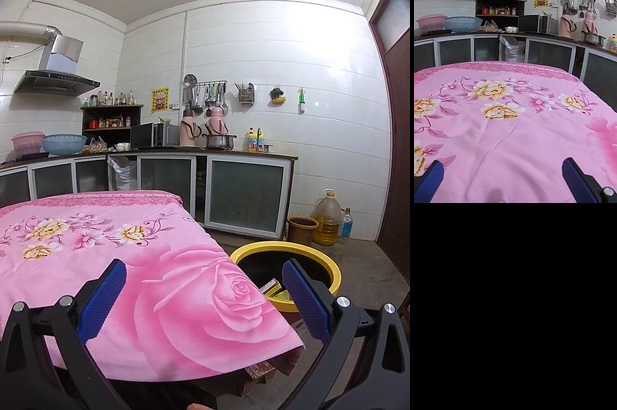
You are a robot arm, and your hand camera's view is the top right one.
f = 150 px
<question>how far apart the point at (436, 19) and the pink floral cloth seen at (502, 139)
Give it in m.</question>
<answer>1.60</answer>
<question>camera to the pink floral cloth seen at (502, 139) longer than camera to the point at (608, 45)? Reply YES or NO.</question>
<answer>NO</answer>
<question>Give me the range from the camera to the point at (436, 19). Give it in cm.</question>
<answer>124</answer>
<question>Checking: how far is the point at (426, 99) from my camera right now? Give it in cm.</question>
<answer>34</answer>
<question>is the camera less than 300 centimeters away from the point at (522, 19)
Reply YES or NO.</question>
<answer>YES</answer>
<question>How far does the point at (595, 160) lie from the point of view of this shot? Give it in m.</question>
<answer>0.21</answer>
